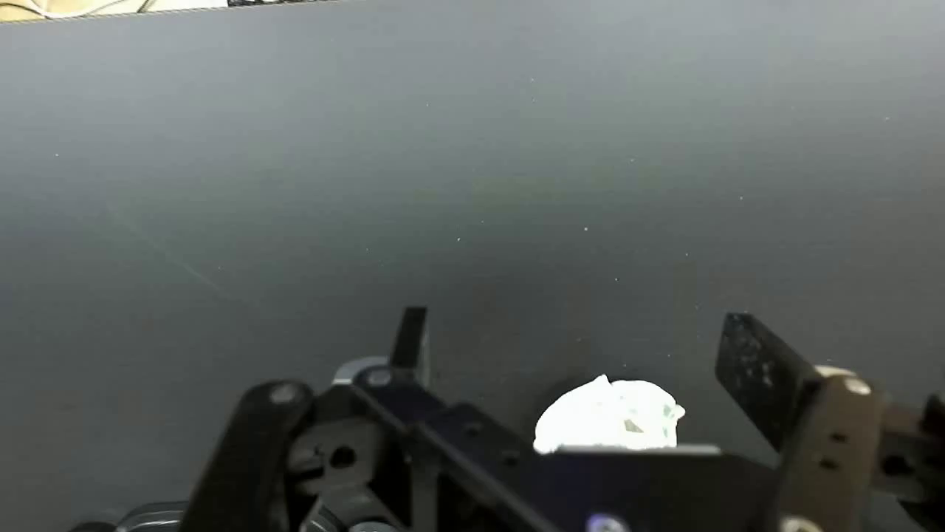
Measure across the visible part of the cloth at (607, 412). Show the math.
Physical size ≈ 13.2 cm
Edges: (541, 415), (684, 409)
Size in the image = √((684 - 541)² + (415 - 409)²) = 143 px
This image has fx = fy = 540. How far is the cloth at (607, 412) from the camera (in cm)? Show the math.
Distance from the camera = focal length · physical size / size in the image = 540 · 13.2 / 143 = 49.8 cm
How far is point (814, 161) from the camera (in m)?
0.491
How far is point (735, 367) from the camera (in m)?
0.151
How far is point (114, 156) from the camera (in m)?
0.495
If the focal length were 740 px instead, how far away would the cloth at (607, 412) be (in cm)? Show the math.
Distance from the camera = focal length · physical size / size in the image = 740 · 13.2 / 143 = 68.3 cm
